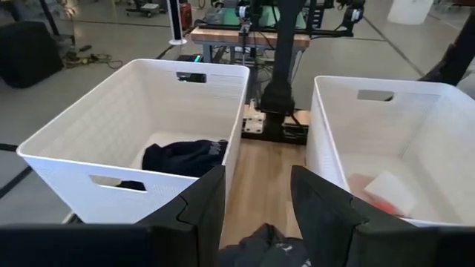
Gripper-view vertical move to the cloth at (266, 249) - Down
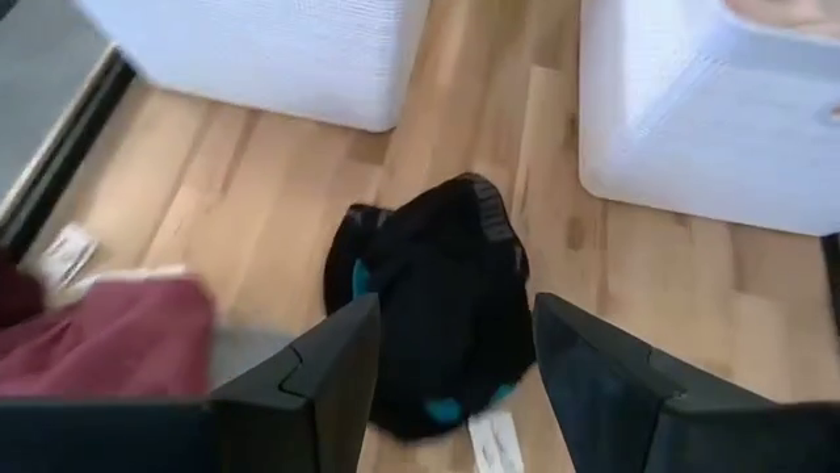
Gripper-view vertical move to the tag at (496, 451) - Down
